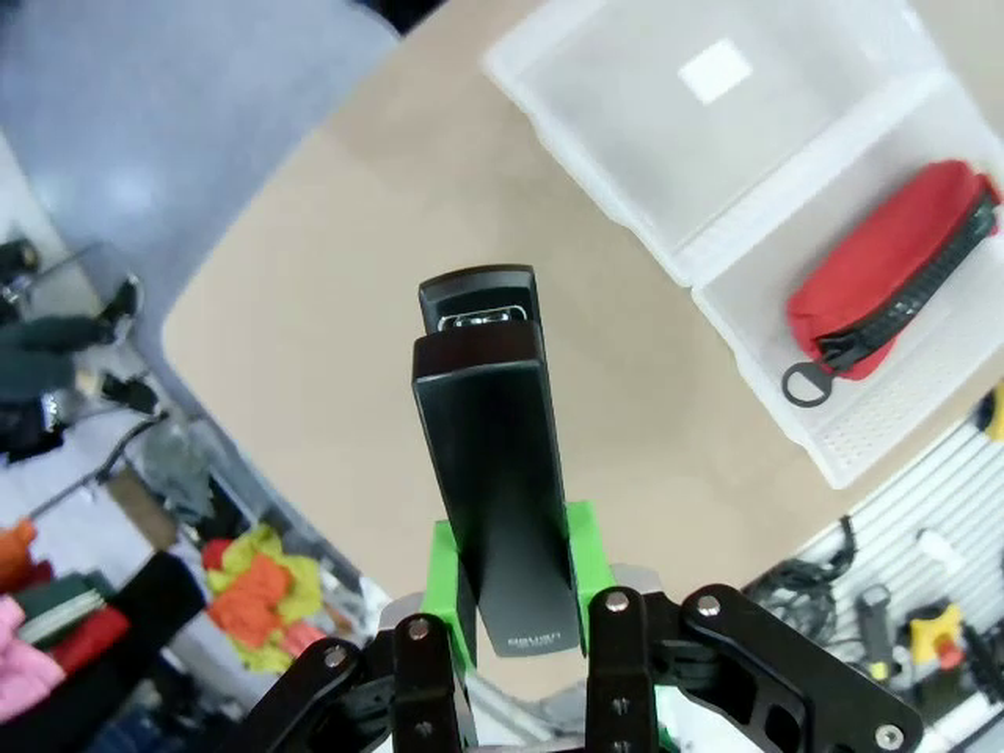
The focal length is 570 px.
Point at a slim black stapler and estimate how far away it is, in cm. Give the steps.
Position in the image: (488, 469)
Edge pixels: (435, 472), (559, 454)
Size in the image = √((559 - 435)² + (472 - 454)²) = 125 px
Real size ≈ 2.6 cm
Distance from the camera = focal length × real size / size in the image = 570 × 2.6 / 125 = 11.9 cm
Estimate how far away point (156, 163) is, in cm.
134.0
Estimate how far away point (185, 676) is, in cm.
217.5
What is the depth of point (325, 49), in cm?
119.3
